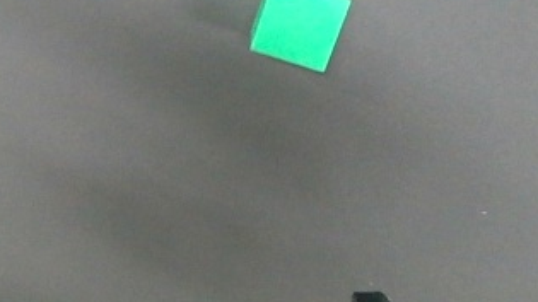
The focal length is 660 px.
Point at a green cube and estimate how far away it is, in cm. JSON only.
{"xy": [303, 11], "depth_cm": 29.5}
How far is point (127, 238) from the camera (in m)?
0.37
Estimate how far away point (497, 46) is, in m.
0.33
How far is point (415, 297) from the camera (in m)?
0.37
